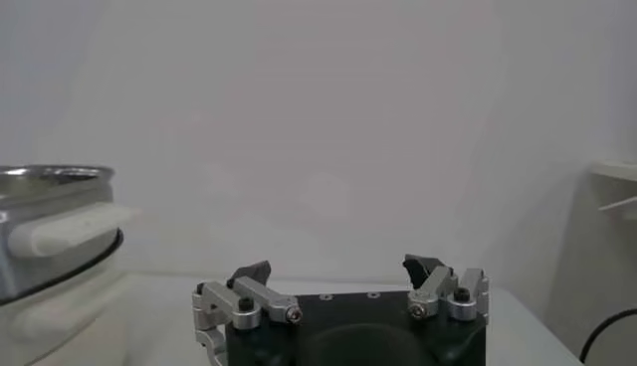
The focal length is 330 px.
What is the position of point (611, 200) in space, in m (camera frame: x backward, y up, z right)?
(-0.488, -0.017, 0.437)

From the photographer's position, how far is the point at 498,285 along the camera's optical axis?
22.16 inches

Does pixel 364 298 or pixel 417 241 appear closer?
pixel 364 298

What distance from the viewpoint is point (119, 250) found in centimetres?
61.7

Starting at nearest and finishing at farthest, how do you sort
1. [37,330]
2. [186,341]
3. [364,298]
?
[364,298] → [37,330] → [186,341]

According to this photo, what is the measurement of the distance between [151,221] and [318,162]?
32.4cm

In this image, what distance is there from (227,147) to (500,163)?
44.5cm

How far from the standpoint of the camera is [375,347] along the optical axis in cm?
12.6

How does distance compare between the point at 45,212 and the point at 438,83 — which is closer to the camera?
the point at 45,212

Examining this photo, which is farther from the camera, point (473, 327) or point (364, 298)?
point (364, 298)

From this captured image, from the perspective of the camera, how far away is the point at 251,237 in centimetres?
58.4

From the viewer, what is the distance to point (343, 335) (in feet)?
0.437

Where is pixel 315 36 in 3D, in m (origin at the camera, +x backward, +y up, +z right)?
(-0.502, 0.235, -0.010)

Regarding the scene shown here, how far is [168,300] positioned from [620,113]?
75.1 centimetres

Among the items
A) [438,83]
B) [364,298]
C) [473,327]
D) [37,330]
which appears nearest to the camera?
[473,327]

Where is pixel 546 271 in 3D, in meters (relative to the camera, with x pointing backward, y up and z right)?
(-0.548, -0.138, 0.381)

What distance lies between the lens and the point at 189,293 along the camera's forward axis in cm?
53.8

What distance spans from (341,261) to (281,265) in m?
0.110

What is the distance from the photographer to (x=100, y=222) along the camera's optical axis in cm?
26.3

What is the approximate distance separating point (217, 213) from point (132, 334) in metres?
0.222

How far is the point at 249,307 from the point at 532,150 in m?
0.529

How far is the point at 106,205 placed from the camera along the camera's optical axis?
29.1cm

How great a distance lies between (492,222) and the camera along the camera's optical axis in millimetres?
540
